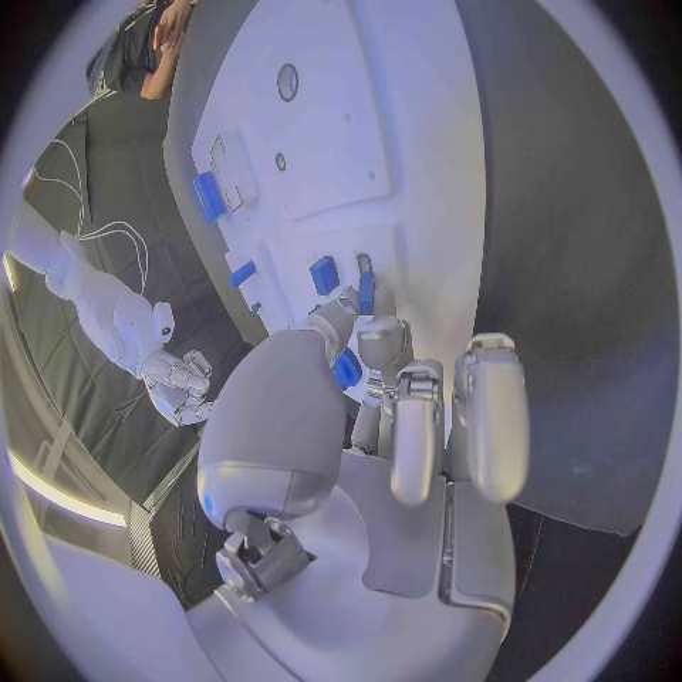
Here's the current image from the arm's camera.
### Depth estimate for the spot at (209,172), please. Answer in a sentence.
The camera sees the spot at (209,172) at a depth of 191 millimeters.

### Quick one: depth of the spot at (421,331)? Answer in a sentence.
The distance between the camera and the spot at (421,331) comes out to 141 millimeters.

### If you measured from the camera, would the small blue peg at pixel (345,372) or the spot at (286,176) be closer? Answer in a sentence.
When the small blue peg at pixel (345,372) and the spot at (286,176) are compared by distance to the camera, the closer is the spot at (286,176).

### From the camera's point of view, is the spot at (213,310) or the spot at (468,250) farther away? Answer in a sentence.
Between the spot at (213,310) and the spot at (468,250), the one that lies farther from the camera is the spot at (213,310).

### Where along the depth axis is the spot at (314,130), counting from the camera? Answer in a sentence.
The camera depth at the spot at (314,130) is 93 millimeters.

